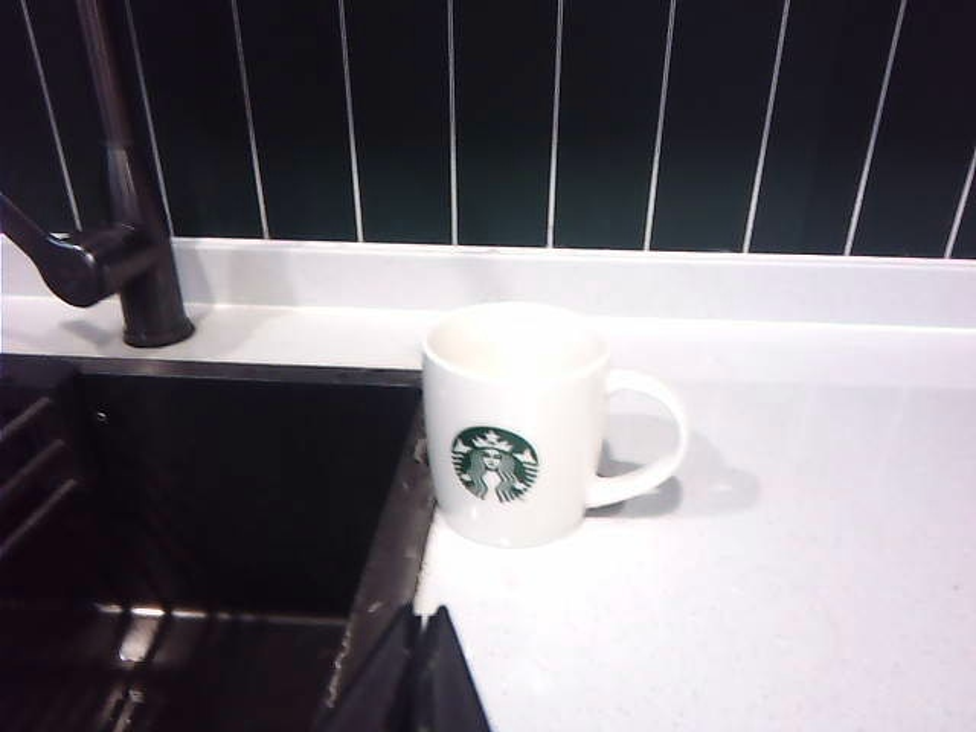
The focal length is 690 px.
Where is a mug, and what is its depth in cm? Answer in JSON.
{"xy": [517, 429], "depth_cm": 28.9}
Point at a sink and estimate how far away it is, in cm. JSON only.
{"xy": [231, 505], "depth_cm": 49.5}
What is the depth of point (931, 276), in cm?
53.5
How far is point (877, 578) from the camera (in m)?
0.307
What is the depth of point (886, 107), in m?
0.497
